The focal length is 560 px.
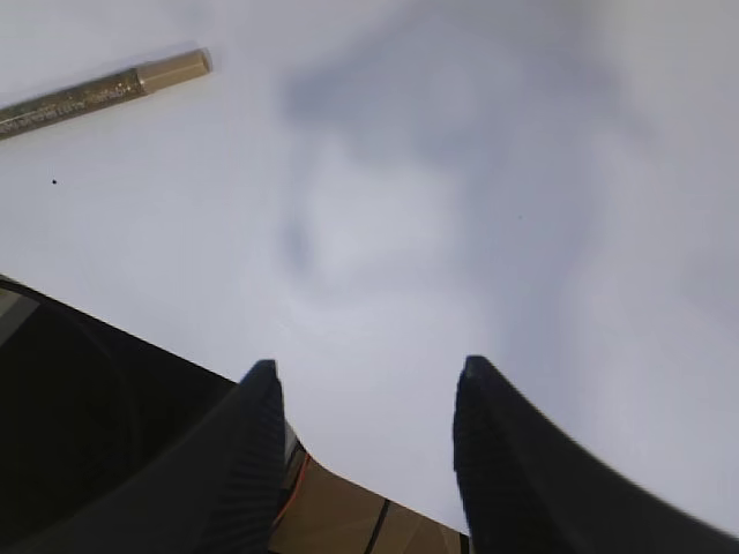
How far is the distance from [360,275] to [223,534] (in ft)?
0.757

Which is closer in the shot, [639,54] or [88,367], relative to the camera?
[639,54]

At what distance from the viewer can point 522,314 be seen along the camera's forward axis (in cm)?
30.6

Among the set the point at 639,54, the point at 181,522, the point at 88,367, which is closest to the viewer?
the point at 181,522

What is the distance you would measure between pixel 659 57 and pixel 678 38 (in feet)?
0.039

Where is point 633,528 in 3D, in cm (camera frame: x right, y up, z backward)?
(2.9, -3.0, -6.3)

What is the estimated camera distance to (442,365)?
0.312 meters

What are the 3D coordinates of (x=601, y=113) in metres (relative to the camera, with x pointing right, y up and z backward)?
(0.115, 0.071, -0.286)

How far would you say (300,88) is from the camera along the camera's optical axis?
0.288 meters

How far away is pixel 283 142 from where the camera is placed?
293 millimetres

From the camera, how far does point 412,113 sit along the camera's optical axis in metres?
0.289

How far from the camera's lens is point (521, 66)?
0.930ft

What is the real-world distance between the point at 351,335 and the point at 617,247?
0.485ft

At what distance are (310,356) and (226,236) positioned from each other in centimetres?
7.9

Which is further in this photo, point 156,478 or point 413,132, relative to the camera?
point 413,132

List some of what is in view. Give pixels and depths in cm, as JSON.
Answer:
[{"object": "gold glue pen", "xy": [105, 91], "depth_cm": 27.9}]

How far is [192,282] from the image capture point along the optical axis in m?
0.307

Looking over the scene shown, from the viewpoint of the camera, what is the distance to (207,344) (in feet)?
1.025
